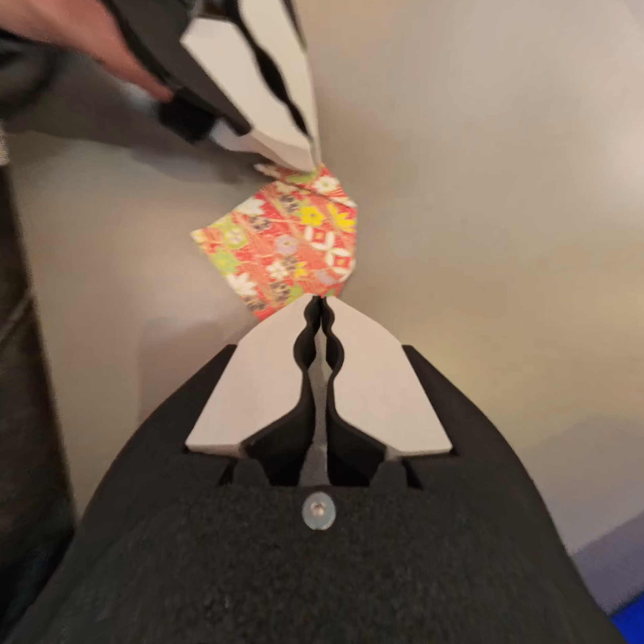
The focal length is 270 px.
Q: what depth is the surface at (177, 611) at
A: The camera is 39 mm from the surface at (177, 611).
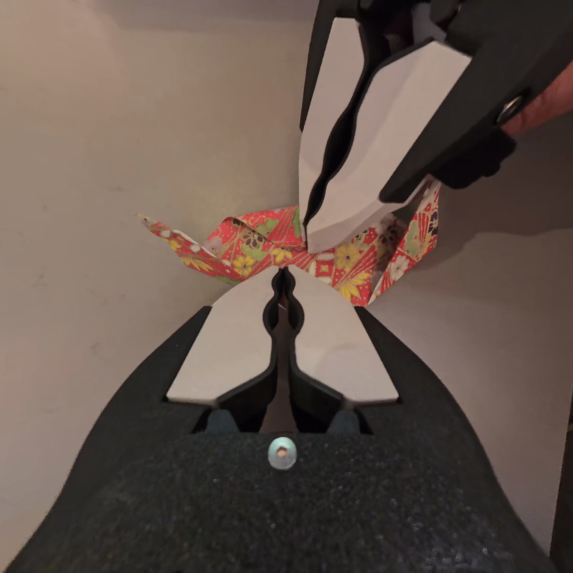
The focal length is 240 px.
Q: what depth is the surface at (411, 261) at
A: The camera is 136 mm from the surface at (411, 261).
